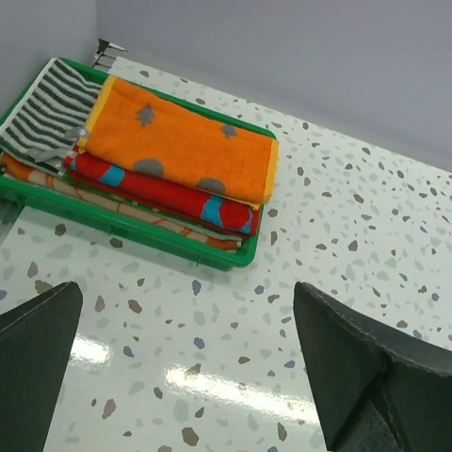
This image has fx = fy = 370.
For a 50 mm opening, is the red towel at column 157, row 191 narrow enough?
Yep
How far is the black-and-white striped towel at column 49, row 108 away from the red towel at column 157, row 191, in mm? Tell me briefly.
Best guess: 216 mm.
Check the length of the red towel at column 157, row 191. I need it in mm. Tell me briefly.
Maybe 251 mm.
